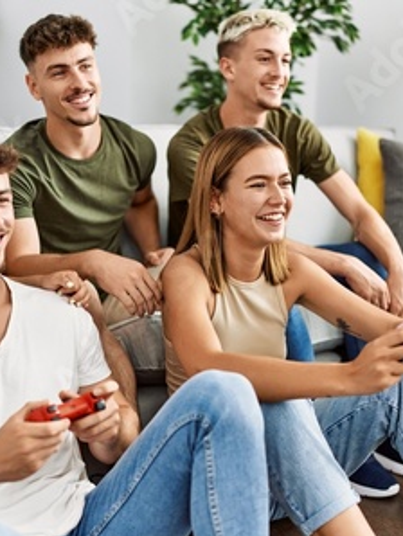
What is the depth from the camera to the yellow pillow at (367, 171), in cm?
278.5
